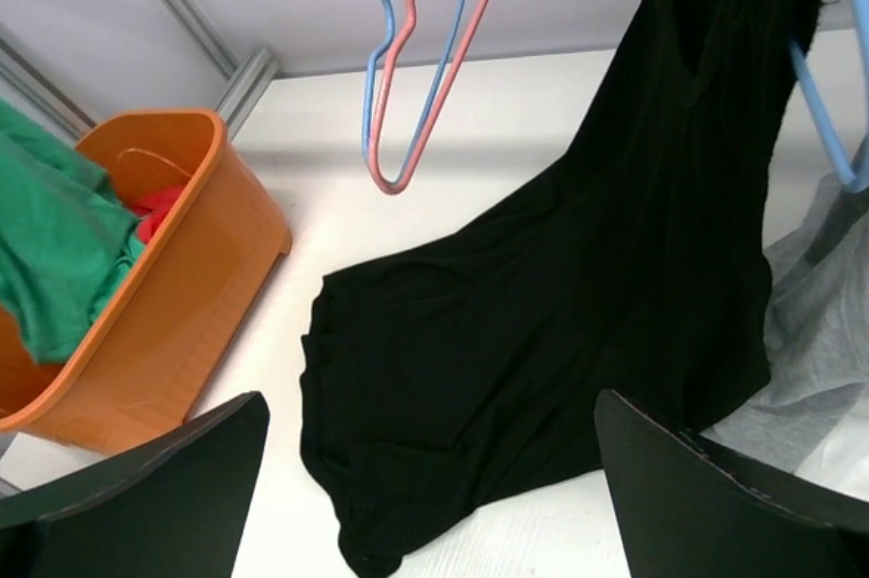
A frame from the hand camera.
1. Which way should I jog the tool to line it up with the grey garment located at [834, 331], left or right?
Right.
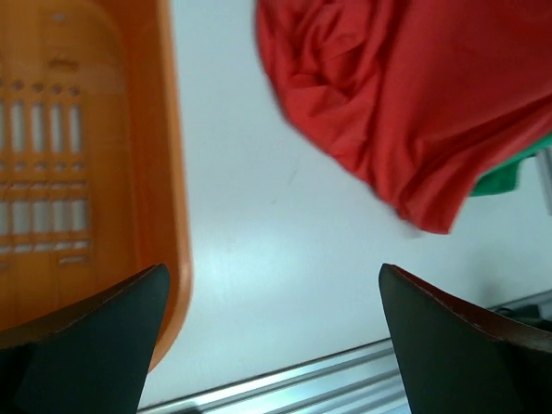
2. Which way should I jog the tool to line it up with the orange plastic basket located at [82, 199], left or right?
Left.
